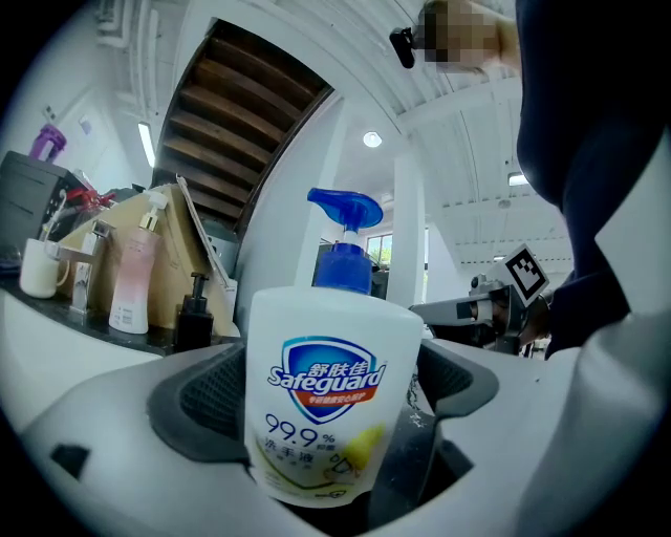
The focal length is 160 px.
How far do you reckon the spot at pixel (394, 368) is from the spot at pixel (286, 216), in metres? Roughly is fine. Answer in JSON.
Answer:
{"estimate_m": 1.06}
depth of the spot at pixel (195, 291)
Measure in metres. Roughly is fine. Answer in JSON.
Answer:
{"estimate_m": 0.24}
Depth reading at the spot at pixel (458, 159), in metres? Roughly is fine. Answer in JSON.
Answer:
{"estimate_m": 1.52}
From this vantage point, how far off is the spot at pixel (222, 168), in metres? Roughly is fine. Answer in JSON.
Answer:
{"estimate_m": 1.30}
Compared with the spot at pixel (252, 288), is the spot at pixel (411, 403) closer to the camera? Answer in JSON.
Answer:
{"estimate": true}
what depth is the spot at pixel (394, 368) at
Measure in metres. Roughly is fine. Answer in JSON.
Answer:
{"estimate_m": 0.08}
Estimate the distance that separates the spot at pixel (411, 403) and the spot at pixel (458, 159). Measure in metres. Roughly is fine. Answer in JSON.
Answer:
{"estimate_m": 2.60}
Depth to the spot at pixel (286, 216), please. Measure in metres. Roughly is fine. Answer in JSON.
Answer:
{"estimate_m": 0.99}
